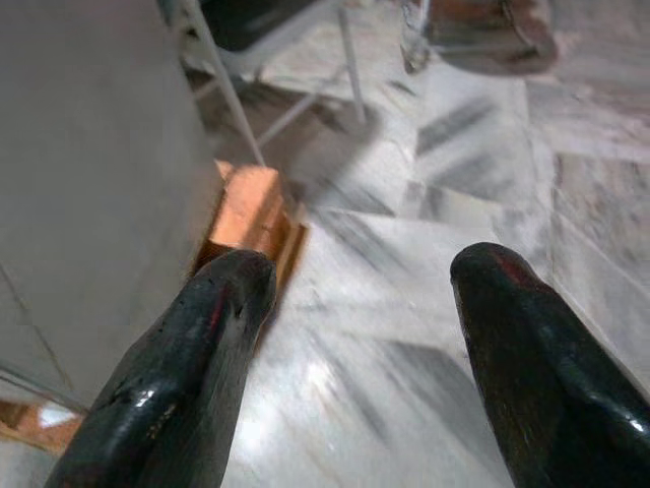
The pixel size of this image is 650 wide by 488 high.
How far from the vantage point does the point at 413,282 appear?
877mm

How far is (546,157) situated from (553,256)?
1.056ft

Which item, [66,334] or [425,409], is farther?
[425,409]

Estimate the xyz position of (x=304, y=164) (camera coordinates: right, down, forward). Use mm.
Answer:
(-52, -200, 1095)

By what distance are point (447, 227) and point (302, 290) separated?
14.40 inches

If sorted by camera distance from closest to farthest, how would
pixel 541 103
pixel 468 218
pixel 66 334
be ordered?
pixel 66 334 → pixel 468 218 → pixel 541 103

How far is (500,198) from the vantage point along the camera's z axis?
0.997 m

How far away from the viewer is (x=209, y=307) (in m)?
0.069

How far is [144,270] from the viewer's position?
55.0 centimetres

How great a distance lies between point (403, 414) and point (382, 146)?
2.250 feet

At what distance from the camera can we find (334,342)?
2.663 feet

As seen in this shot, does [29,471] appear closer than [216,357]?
No

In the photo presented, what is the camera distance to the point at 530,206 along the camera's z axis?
3.210 ft

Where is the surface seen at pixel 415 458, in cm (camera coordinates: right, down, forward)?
(15.4, 36.4, 68.9)

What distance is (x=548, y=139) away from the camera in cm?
111.6

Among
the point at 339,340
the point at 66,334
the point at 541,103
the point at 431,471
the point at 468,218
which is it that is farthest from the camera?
the point at 541,103

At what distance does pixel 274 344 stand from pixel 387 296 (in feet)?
0.820

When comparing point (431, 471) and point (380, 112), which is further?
point (380, 112)

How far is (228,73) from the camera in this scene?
77.9cm

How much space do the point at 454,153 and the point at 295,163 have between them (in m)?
0.426

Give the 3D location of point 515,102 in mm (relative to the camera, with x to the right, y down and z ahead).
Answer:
(568, -408, 1218)

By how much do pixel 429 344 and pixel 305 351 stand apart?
24.1cm

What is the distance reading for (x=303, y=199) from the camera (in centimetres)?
102.2
